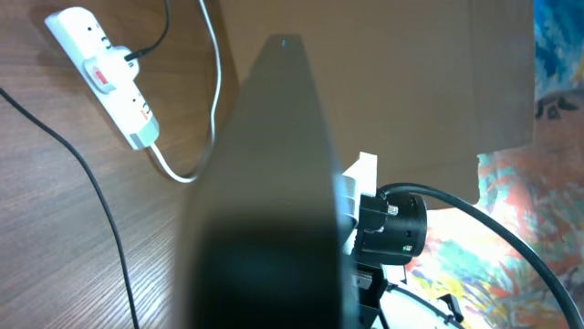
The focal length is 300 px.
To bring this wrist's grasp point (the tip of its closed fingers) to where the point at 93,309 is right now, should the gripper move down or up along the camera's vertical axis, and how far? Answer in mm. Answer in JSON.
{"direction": "down", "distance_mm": 149}

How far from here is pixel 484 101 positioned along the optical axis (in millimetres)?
777

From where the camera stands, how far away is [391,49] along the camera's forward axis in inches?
30.54

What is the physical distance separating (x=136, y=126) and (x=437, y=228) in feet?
7.673

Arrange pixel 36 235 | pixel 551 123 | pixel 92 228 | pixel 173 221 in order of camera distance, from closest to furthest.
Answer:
pixel 36 235 → pixel 92 228 → pixel 173 221 → pixel 551 123

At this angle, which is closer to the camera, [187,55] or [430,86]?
[187,55]

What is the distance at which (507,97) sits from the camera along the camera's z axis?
2.508ft

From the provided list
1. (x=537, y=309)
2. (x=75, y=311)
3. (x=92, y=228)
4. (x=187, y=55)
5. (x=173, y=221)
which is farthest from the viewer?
(x=537, y=309)

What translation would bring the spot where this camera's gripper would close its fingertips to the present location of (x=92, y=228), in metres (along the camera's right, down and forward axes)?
(-0.262, 0.048, 0.290)

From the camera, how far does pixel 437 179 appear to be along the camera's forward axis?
858 mm

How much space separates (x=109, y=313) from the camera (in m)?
0.392

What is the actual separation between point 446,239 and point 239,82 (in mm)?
2113

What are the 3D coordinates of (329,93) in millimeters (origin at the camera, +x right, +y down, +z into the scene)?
(106, -204, 842)

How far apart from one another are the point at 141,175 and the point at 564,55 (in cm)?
252.0

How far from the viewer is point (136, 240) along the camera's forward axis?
451 mm

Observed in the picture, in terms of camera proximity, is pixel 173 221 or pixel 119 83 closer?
pixel 119 83

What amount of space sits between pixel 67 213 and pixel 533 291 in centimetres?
300.1

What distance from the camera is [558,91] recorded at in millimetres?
1929

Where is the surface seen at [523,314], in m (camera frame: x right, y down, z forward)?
(1.819, 1.175, 2.303)

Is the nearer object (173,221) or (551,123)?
(173,221)

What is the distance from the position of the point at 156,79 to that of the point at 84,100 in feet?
0.540

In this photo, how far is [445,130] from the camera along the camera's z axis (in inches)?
31.99

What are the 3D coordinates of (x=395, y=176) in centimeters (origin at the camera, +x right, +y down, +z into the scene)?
(30.5, 3.4, 87.3)

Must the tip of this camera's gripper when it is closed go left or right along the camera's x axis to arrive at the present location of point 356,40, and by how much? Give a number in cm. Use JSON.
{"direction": "right", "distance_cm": 17.1}

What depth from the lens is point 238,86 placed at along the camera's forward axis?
891 mm

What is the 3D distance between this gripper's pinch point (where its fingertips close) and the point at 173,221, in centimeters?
49.7

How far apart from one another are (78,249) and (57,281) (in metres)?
0.041
